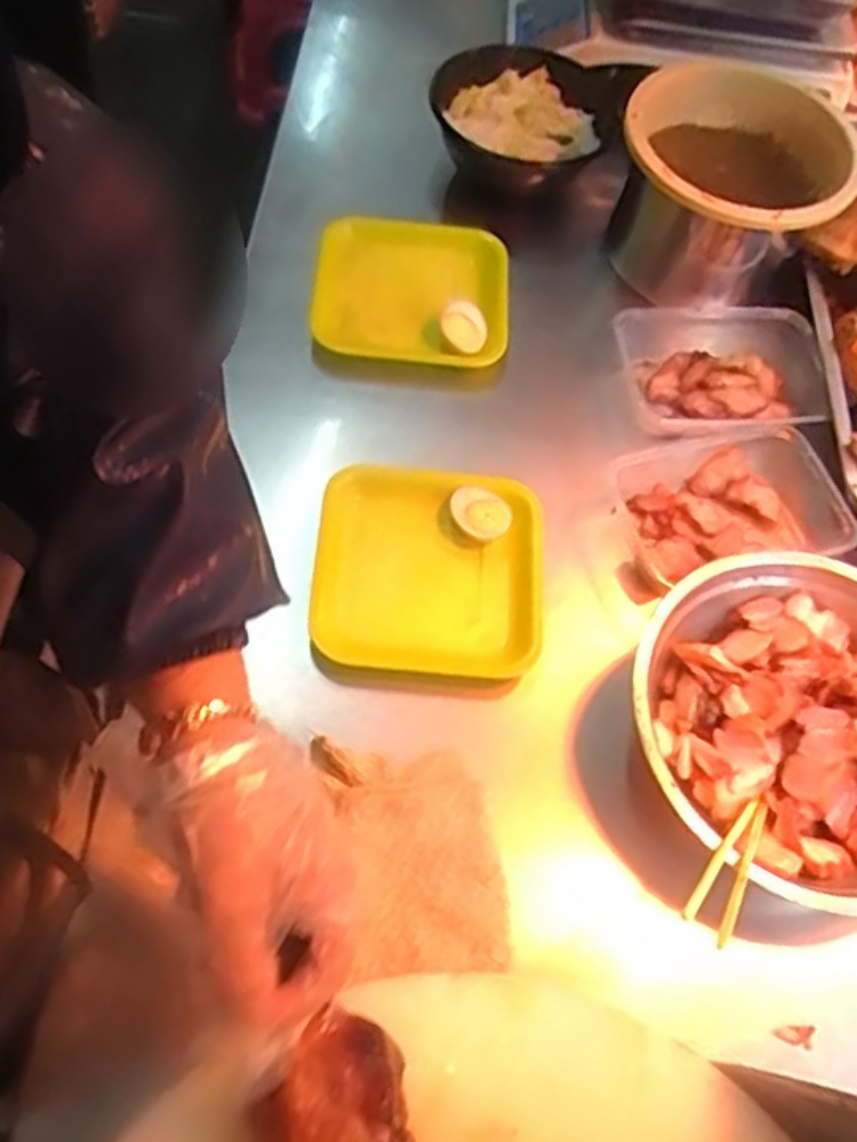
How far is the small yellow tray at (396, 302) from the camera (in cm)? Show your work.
Edges: (310, 295), (509, 295)
Physical size ~ 16.3 cm
Size in pixels = 509 - 310 = 199 px
Focal length ~ 910 px
Distance from the camera = focal length * physical size / size in pixels = 910 * 16.3 / 199 = 74.5 cm
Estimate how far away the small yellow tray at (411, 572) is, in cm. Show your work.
Edges: (312, 572), (541, 572)
Physical size ~ 15.8 cm
Size in pixels = 541 - 312 = 229 px
Distance from the camera = focal length * physical size / size in pixels = 910 * 15.8 / 229 = 62.8 cm
